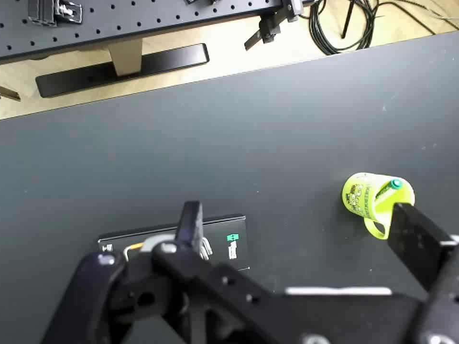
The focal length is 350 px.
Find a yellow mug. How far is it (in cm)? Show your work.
Pixel: (374, 190)
Endpoints: (361, 216), (393, 176)
Apparent span = √((393 - 361)² + (216 - 176)²) = 51 px
Actual span ≈ 9.4 cm
Distance = focal length · actual span / apparent span = 350 · 9.4 / 51 = 64.5 cm
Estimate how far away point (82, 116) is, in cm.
55.9
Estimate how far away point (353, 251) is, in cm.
71.9
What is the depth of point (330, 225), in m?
0.70
